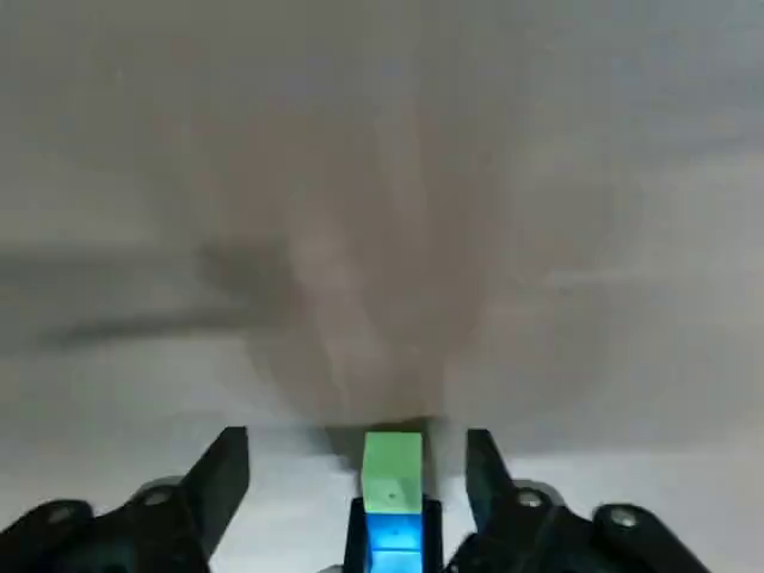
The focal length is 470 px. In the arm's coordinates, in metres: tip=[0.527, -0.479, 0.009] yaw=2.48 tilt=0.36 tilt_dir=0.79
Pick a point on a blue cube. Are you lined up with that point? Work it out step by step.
Blue cube: pixel (394, 556)
Spot straight below the gripper: (359, 443)
Error right in the image ≈ 0.013 m
Error up in the image ≈ -0.033 m
Image right, in the arm's axes = (cos(yaw), sin(yaw)) = (cos(2.48), sin(2.48)) = (-0.789, 0.614)
Image up, in the arm's axes = (-sin(yaw), cos(yaw)) = (-0.614, -0.789)
Move = error right × image right + error up × image up = 0.013 × (-0.789, 0.614) + (-0.033) × (-0.614, -0.789) = (0.010, 0.034) m
Goal = tip + move = (0.527, -0.479) + (0.010, 0.034) = (0.537, -0.445) m
Distance to move = √(0.010² + 0.034²) = 0.035 m
Lined up (within 0.02 m)? 0.035 ≥ 0.02, so no
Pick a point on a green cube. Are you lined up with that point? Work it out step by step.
Green cube: pixel (392, 472)
Spot straight below the gripper: (359, 443)
Error right in the image ≈ 0.011 m
Error up in the image ≈ 0.000 m
Image right, in the arm's axes = (cos(yaw), sin(yaw)) = (cos(2.48), sin(2.48)) = (-0.789, 0.614)
Image up, in the arm's axes = (-sin(yaw), cos(yaw)) = (-0.614, -0.789)
Move = error right × image right + error up × image up = 0.011 × (-0.789, 0.614) + 0.000 × (-0.614, -0.789) = (-0.009, 0.007) m
Goal = tip + move = (0.527, -0.479) + (-0.009, 0.007) = (0.518, -0.472) m
Distance to move = √((-0.009)² + 0.007²) = 0.011 m
Lined up (within 0.02 m)? 0.011 < 0.02, so yes
